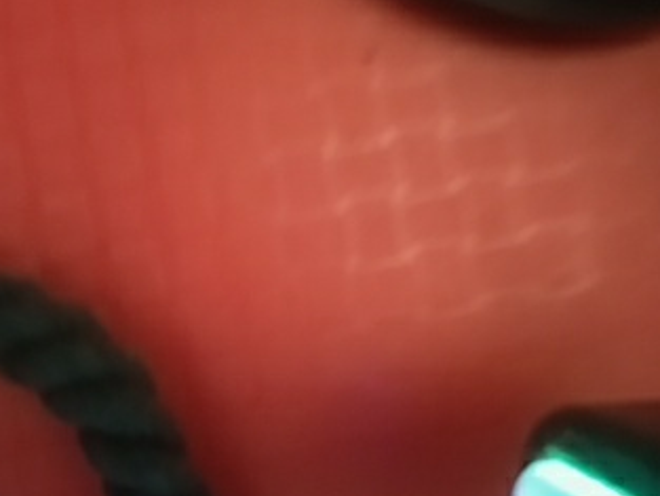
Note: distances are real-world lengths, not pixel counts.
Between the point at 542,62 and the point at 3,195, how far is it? 7.7 cm
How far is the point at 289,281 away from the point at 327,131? 2.1 cm
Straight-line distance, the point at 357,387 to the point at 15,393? 4.6 cm
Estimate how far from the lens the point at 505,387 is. 9.7 cm
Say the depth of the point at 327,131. 9.6 cm
